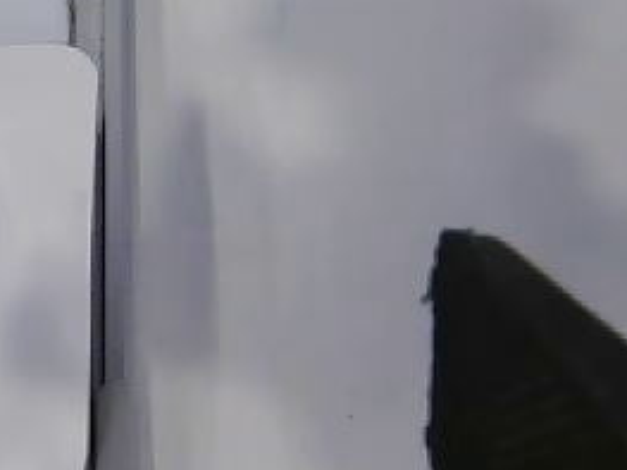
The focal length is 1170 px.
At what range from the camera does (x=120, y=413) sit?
30.5 centimetres

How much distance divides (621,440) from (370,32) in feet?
1.00

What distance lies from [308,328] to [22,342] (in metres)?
0.09

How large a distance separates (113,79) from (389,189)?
9.1cm

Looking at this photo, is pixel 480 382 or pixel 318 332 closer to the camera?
pixel 480 382

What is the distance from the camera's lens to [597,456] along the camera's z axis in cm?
9.0

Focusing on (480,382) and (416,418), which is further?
(416,418)

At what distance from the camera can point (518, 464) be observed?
0.10 metres

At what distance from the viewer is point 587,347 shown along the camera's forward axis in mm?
100

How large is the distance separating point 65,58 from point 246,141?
0.06 m

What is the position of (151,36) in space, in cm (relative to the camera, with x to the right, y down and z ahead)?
(-5.2, -6.3, 37.1)

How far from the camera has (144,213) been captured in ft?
1.12

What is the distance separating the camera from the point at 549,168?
1.197ft

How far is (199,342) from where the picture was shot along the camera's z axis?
32.7 centimetres

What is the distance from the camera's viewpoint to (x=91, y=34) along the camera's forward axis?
362mm

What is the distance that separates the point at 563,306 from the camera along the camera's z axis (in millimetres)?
107

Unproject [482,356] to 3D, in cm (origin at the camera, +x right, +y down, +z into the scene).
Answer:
(1.5, 1.0, 11.0)

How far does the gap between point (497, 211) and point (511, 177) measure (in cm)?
1.3

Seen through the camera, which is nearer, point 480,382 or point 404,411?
point 480,382

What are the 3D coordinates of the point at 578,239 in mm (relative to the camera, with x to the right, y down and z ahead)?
(75, 0, 355)

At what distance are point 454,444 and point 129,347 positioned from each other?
214 mm
